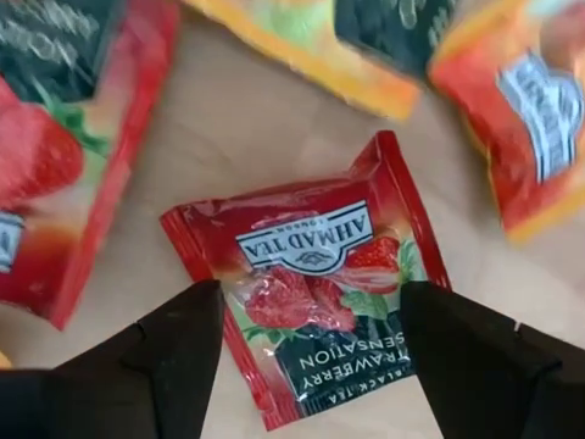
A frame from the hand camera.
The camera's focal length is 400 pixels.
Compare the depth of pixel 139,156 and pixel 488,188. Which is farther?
Pixel 488,188.
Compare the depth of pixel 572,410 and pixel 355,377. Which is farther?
Pixel 355,377.
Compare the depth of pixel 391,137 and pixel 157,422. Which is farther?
Pixel 391,137.
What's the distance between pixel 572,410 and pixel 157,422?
5.9 centimetres.
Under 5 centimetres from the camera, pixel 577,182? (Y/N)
N.
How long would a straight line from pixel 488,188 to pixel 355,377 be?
6.3 centimetres.
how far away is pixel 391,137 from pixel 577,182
5.1 centimetres.
